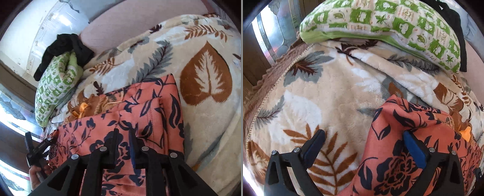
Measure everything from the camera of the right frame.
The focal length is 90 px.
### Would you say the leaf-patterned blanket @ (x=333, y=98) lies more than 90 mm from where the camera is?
Yep

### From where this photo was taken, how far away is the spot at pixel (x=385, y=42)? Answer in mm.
206 mm

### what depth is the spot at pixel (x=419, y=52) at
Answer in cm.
16.7 cm

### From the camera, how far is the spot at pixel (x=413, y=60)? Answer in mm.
207 mm

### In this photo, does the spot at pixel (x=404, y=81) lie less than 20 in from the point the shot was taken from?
Yep

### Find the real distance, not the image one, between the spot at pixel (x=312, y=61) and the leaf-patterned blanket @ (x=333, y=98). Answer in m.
0.134 m

